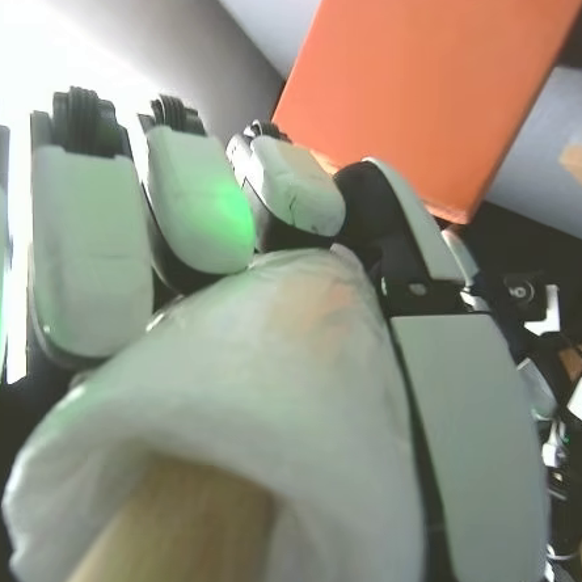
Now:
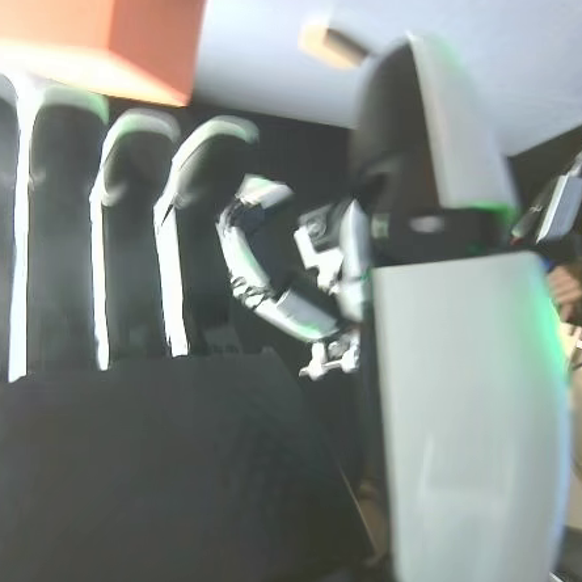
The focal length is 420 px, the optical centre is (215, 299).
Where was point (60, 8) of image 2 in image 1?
[430, 136]
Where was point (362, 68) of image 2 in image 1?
out of view
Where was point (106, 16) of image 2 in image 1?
[496, 165]
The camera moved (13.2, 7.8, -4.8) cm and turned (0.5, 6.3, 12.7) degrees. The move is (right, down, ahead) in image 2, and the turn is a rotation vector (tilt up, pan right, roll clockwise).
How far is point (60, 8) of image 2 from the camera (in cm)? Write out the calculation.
Same point in image 1: (430, 136)
Lens distortion: too large to triangulate
Estimated depth ≈ 21.4 cm
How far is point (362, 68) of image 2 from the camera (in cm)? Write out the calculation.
Same point in image 1: out of view, so can't triangulate
Estimated depth ≈ 41.7 cm
